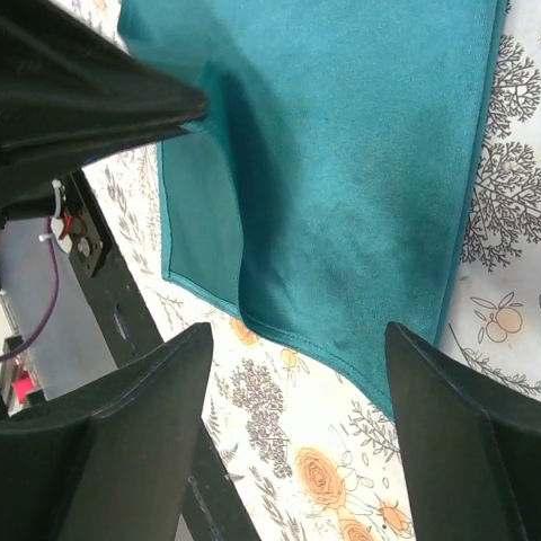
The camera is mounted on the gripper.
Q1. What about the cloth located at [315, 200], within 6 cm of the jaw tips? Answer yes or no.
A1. no

